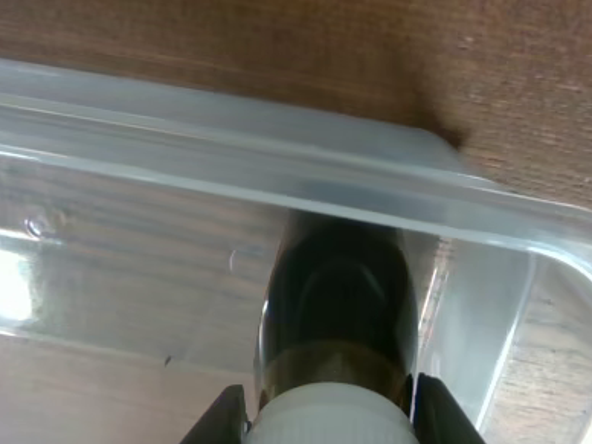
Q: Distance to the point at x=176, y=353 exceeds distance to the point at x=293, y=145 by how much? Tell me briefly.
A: 4.0 cm more distance.
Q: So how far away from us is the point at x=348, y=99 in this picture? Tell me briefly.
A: 15.9 cm from the camera.
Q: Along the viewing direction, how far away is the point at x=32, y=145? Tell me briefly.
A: 17.7 cm, roughly.
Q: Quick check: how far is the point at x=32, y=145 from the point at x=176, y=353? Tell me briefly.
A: 9.7 cm or so.
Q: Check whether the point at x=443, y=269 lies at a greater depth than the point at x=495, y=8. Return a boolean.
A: True
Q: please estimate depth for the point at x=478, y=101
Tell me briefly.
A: It's roughly 15.5 cm from the lens.
